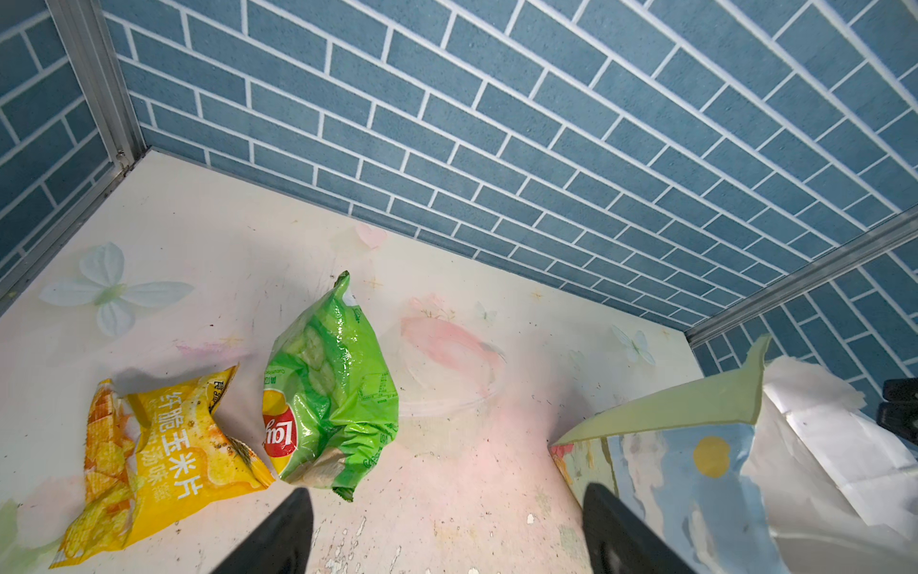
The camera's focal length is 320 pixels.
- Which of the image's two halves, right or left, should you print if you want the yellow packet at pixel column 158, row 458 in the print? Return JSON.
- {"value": "left"}
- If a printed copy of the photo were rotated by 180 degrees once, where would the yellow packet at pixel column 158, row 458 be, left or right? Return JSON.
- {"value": "right"}
